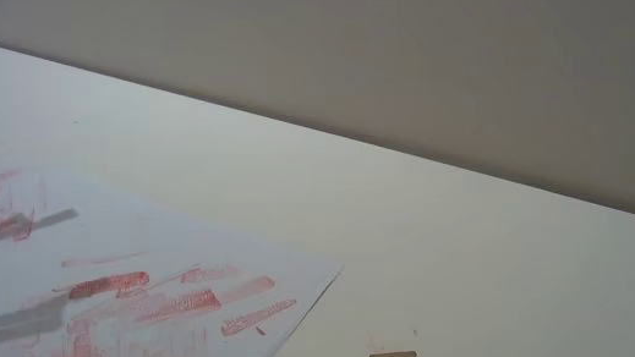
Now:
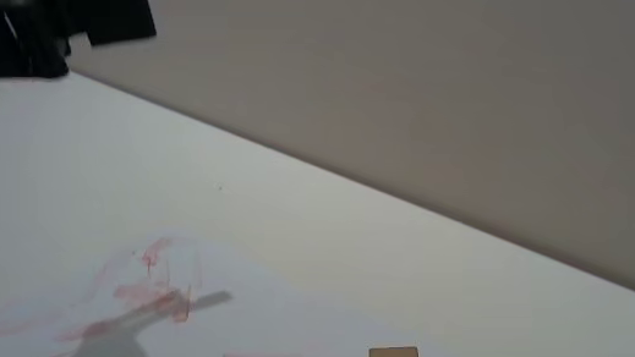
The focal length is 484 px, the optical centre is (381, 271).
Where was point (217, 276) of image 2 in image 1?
[62, 198]
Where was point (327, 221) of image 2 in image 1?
[181, 140]
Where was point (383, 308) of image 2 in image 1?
[227, 208]
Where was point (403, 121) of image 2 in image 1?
[242, 31]
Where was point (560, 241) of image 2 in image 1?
[402, 132]
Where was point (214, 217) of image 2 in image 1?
[65, 147]
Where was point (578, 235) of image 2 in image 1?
[415, 123]
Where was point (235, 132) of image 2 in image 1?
[95, 69]
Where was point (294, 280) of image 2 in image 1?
[141, 193]
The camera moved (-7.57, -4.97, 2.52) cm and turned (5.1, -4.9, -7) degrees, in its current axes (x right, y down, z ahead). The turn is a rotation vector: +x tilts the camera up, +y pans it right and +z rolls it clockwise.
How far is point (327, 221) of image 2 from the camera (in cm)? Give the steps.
Match in image 1: (181, 140)
Lens distortion: small
With the camera's turn undone = (181, 140) rotated by (-5.1, 4.9, 7) degrees = (245, 169)
Disparity in x = 245 − 327 = -82 px
Pixels from centre = 245 − 381 = -136 px
Depth = (focal length × move right − pixels from centre × move ahead) ÷ disparity = (484 × (-7.57) − (-136) × 2.52) ÷ (-82) = (-3663.88 − (-342.72)) ÷ (-82) = -3321.16 ÷ (-82) = 40.5 cm
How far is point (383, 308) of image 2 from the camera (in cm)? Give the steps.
Match in image 1: (227, 208)
Lens distortion: small
With the camera's turn undone = (227, 208) rotated by (-5.1, 4.9, 7) degrees = (278, 237)
Disparity in x = 278 − 383 = -105 px
Pixels from centre = 278 − 381 = -103 px
Depth = (focal length × move right − pixels from centre × move ahead) ÷ disparity = (484 × (-7.57) − (-103) × 2.52) ÷ (-105) = (-3663.88 − (-259.56)) ÷ (-105) = -3404.32 ÷ (-105) = 32.4 cm
